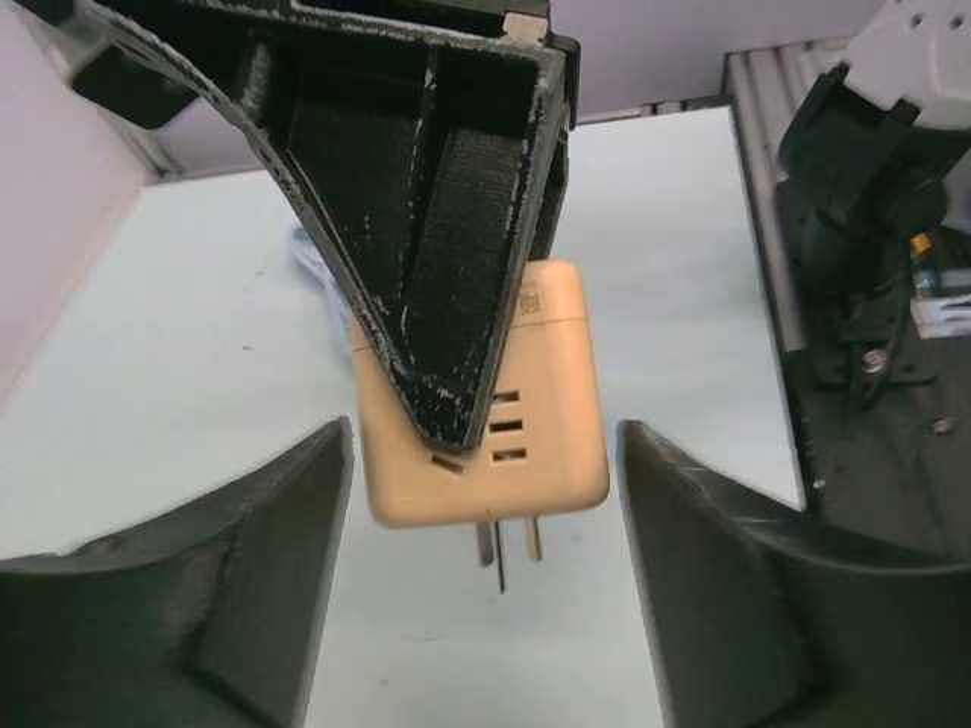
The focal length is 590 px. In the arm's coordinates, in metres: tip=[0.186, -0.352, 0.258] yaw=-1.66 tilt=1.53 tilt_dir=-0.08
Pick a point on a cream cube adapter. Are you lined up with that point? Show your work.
Cream cube adapter: pixel (537, 463)
Spot straight below the gripper: (483, 438)
Offset right in the picture ≈ 0.015 m
Offset up in the picture ≈ -0.016 m
Picture right, in the arm's axes = (cos(yaw), sin(yaw)) = (cos(-1.66), sin(-1.66)) = (-0.089, -0.996)
Picture up, in the arm's axes = (-sin(yaw), cos(yaw)) = (0.996, -0.089)
Move = offset right × picture right + offset up × picture up = 0.015 × (-0.089, -0.996) + (-0.016) × (0.996, -0.089) = (-0.017, -0.014) m
New position = tip + move = (0.186, -0.352) + (-0.017, -0.014) = (0.169, -0.366) m
Length of the move = √((-0.017)² + (-0.014)²) = 0.022 m
Lined up (within 0.02 m)? 0.022 ≥ 0.02, so no
